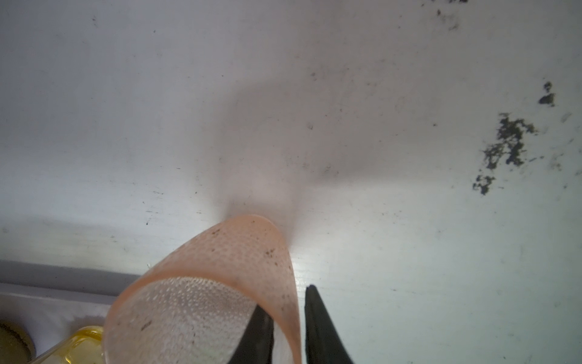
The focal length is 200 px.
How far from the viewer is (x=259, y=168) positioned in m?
0.137

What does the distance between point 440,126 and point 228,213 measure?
0.147 metres

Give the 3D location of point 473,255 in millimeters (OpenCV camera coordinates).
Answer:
(127, 48, 140)

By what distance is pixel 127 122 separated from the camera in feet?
0.445

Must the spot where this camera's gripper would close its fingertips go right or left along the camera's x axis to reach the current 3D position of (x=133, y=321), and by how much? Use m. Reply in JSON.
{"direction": "left", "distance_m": 0.061}

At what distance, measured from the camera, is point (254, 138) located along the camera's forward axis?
13.3 cm

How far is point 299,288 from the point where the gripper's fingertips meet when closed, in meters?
0.064

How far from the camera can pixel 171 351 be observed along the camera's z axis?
95 mm

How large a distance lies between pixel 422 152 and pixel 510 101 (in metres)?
0.055

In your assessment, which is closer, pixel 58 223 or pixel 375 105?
pixel 375 105

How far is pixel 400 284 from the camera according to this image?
0.485 ft

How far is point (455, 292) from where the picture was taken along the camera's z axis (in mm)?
146

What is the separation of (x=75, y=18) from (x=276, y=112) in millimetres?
135

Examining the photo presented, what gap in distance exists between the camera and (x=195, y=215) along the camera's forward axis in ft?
0.479

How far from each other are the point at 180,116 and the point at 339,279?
15.3 centimetres

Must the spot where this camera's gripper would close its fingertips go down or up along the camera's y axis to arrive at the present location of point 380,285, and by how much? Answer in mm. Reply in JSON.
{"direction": "down", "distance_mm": 21}

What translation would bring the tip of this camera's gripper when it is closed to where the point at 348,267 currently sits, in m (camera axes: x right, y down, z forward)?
(0.042, 0.008, 0.052)

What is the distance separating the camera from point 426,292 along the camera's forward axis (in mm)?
148

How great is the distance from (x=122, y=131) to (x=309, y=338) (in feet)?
0.523

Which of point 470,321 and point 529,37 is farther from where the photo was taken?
point 470,321

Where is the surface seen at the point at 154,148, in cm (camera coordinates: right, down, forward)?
(-9.2, -2.0, 13.8)

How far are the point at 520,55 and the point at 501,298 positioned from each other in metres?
0.149

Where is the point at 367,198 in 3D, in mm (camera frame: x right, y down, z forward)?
(52, 11, 137)

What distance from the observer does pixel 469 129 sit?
0.125 metres
